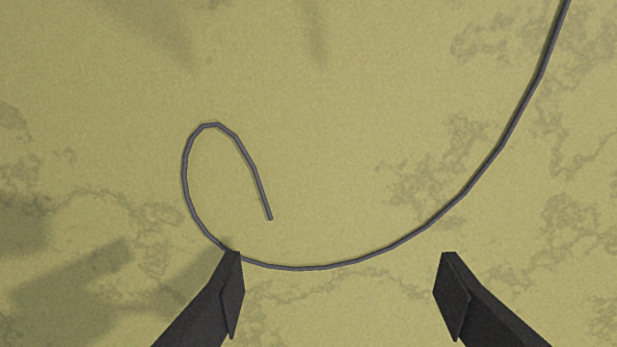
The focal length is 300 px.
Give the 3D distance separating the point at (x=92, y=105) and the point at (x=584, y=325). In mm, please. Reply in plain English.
The estimated distance from the point at (x=584, y=325) to the point at (x=92, y=105) is 474 mm.
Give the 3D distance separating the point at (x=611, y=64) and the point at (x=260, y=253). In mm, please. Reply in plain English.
The estimated distance from the point at (x=260, y=253) to the point at (x=611, y=64) is 306 mm.
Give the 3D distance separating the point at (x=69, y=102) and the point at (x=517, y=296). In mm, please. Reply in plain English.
The estimated distance from the point at (x=517, y=296) to the point at (x=69, y=102) is 411 mm.
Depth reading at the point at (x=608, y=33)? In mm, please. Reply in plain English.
The point at (x=608, y=33) has a depth from the camera of 213 mm.
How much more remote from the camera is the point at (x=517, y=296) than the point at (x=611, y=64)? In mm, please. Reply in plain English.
Subtracting the depth of the point at (x=611, y=64) from that of the point at (x=517, y=296) gives 59 mm.
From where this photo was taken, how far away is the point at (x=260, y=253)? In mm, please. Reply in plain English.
The distance from the camera to the point at (x=260, y=253) is 264 mm.
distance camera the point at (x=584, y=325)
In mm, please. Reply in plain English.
The camera depth at the point at (x=584, y=325) is 288 mm.
